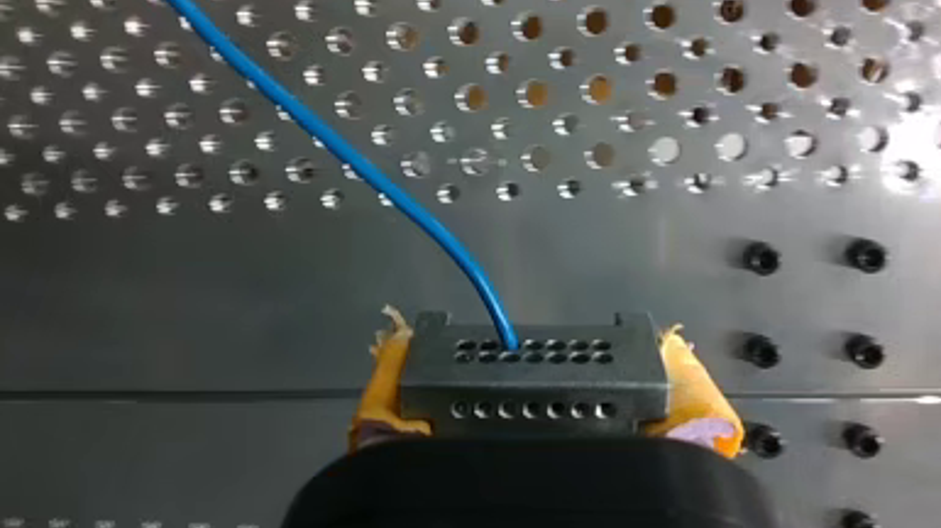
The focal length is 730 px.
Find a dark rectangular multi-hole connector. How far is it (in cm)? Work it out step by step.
Position in the image: (573, 385)
Edge pixels: (404, 374), (663, 374)
Size in the image = 663 - 404 = 259 px
True size ~ 4.0 cm
Depth = focal length * true size / size in the image = 730 * 4.0 / 259 = 11.3 cm
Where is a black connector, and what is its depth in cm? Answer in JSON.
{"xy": [861, 441], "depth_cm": 23.5}
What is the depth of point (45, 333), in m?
0.273
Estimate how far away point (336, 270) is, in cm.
25.2
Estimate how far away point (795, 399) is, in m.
0.237
